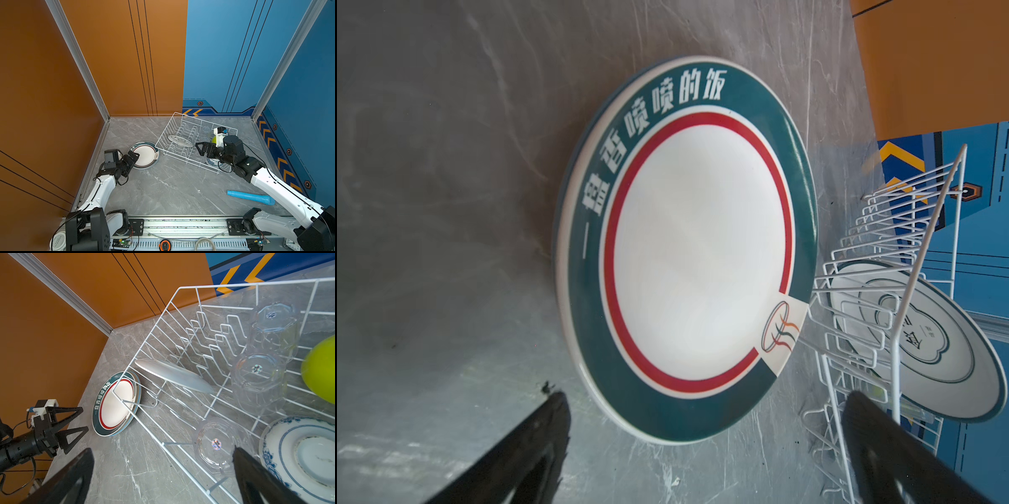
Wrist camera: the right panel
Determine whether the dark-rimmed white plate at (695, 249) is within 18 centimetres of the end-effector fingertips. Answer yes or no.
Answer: Yes
